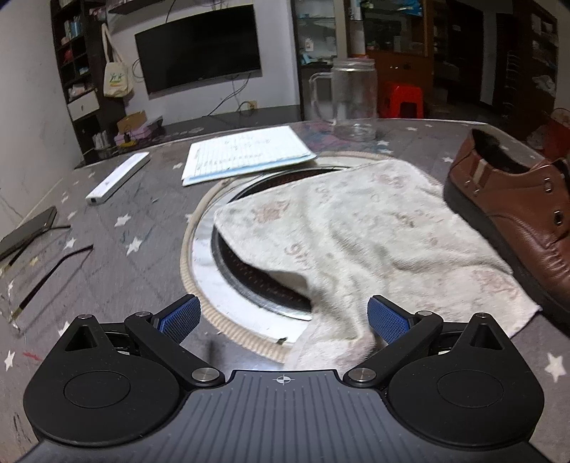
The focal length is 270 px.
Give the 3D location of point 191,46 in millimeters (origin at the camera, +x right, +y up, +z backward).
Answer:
(-766, 1551, -1708)

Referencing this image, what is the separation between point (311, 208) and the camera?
273 mm

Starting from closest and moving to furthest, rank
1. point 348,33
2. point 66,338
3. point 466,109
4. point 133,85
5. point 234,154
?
point 66,338, point 234,154, point 348,33, point 133,85, point 466,109

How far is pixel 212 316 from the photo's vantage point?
0.178m

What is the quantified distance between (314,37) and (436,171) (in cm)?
181.8

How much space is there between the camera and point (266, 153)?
38.8 centimetres

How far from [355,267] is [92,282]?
0.249 metres

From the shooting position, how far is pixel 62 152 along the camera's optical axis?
1.595 metres

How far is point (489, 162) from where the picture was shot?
0.227m

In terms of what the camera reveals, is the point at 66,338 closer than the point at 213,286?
Yes

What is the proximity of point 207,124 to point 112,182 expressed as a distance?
1.810m

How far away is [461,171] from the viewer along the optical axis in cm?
22.0

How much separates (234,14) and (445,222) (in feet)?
7.473

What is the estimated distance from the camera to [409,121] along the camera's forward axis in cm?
51.3

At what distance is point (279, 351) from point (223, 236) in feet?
0.432

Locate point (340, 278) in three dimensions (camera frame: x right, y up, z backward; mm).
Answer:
(42, -33, -190)

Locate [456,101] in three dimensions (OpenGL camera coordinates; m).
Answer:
(2.844, 2.170, -3.269)

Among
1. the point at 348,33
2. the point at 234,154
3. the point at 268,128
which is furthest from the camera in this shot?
the point at 348,33

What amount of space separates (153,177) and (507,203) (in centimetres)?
45.7

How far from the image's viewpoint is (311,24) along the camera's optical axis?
4.907 feet

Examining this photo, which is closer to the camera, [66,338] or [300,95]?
[66,338]

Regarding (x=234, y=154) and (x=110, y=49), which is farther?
(x=110, y=49)

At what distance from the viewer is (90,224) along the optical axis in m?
0.297
